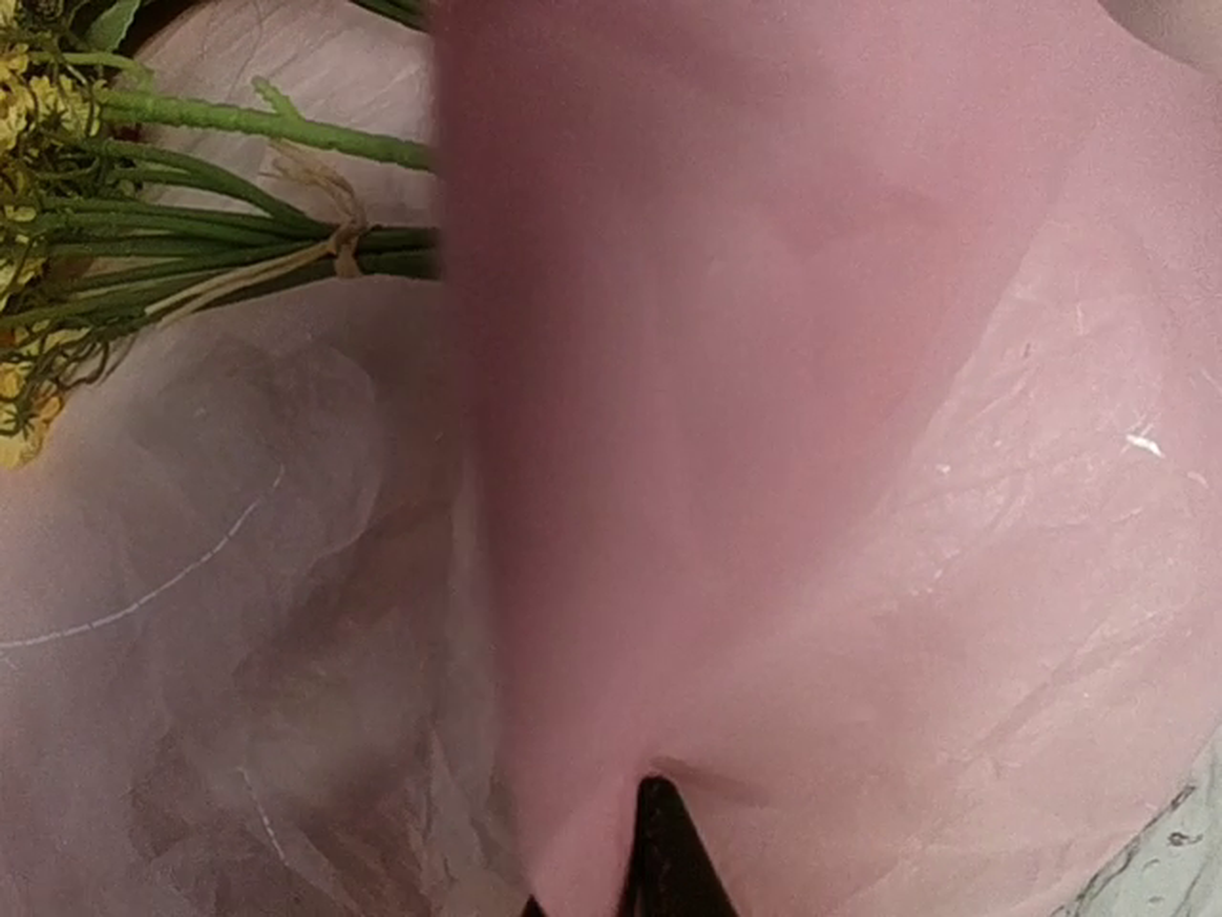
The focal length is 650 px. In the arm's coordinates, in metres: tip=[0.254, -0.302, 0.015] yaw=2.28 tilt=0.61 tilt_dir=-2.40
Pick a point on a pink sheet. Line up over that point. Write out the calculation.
Pink sheet: at (833, 287)
Going straight down, the gripper lands at: (629, 806)
Offset right in the image ≈ 0.037 m
Offset up in the image ≈ 0.085 m
Image right, in the arm's axes = (cos(yaw), sin(yaw)) = (cos(2.28), sin(2.28)) = (-0.651, 0.759)
Image up, in the arm's axes = (-sin(yaw), cos(yaw)) = (-0.759, -0.651)
Move = offset right × image right + offset up × image up = 0.037 × (-0.651, 0.759) + 0.085 × (-0.759, -0.651) = (-0.089, -0.027) m
Goal = tip + move = (0.254, -0.302) + (-0.089, -0.027) = (0.165, -0.329) m
Length of the move = √((-0.089)² + (-0.027)²) = 0.093 m
Lined up to begin with (within 0.02 m)? 0.093 ≥ 0.02, so no
